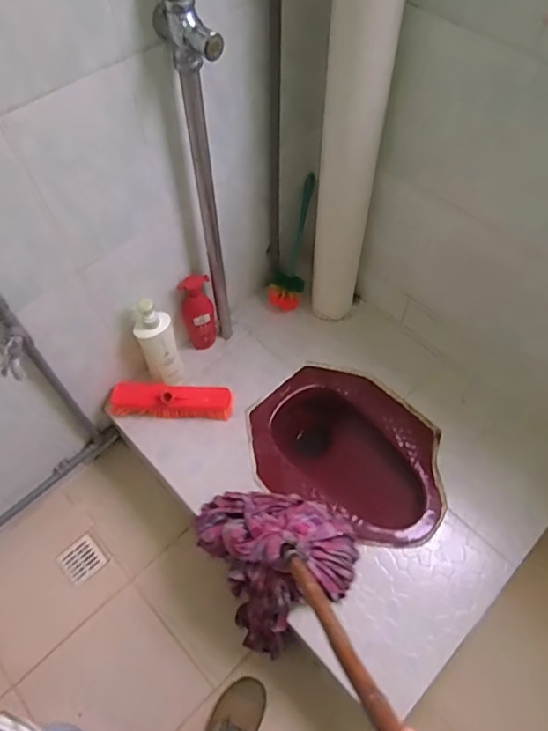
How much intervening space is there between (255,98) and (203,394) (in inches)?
24.47

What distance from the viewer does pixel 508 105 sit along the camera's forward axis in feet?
2.768

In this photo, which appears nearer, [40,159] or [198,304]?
[40,159]

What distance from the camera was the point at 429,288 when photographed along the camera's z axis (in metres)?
1.162

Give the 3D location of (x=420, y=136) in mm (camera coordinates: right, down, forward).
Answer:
(275, -429, 950)

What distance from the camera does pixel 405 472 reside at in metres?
1.188

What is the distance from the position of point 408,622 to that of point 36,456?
89.0 cm

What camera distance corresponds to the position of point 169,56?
0.776 meters

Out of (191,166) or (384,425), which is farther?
(384,425)

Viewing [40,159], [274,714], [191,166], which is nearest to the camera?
[40,159]

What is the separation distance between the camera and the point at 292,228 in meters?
1.285

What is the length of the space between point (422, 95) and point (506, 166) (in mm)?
198

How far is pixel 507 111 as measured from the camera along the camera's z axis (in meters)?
0.853

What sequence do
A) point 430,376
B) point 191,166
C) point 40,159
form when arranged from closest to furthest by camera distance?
1. point 40,159
2. point 191,166
3. point 430,376

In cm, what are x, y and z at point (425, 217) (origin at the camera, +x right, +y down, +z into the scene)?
(31.7, -31.1, 106.3)

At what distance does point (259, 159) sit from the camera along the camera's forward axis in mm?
1077

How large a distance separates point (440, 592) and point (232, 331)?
2.541ft

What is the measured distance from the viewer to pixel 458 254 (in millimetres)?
1074

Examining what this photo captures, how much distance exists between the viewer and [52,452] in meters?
1.210

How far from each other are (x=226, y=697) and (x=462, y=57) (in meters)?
1.274

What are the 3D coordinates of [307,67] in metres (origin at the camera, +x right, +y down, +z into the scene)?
(0.066, -0.596, 1.015)

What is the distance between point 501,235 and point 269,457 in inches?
26.86

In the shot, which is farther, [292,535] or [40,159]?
[292,535]
